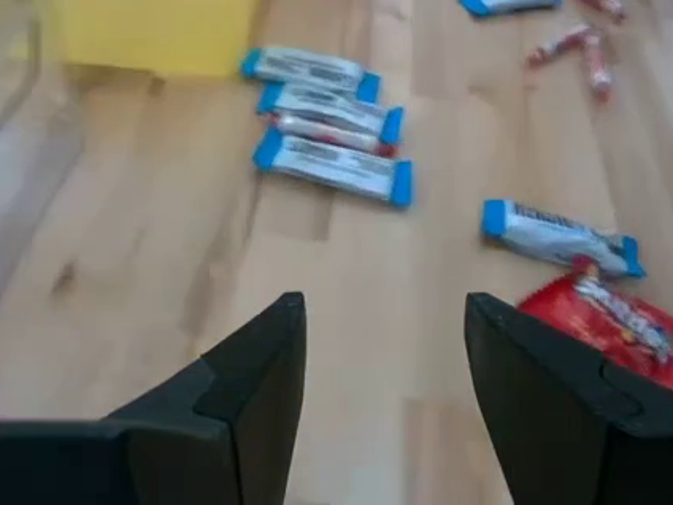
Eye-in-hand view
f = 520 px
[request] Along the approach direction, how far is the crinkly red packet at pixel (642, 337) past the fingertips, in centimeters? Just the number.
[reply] 12.7
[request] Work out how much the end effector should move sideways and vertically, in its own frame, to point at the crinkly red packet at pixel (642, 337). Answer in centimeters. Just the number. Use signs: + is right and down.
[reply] (14.2, 8.7)
